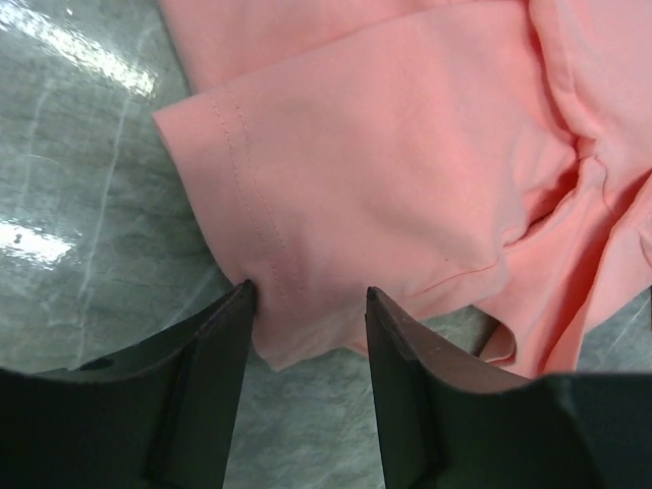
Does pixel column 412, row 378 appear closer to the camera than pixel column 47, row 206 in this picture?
Yes
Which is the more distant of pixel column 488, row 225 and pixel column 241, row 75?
pixel column 488, row 225
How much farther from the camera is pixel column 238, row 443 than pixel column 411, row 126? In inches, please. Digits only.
1.0
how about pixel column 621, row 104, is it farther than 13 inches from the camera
No
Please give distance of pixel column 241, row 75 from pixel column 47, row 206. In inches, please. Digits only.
3.0
